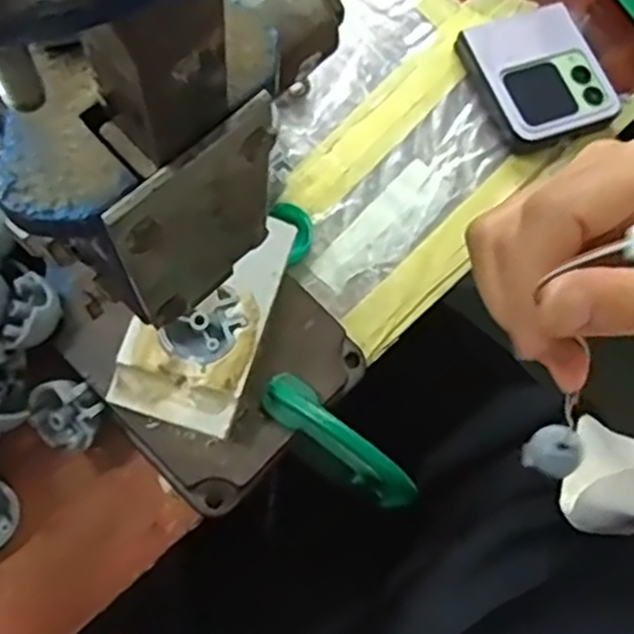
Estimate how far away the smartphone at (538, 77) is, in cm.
45.9
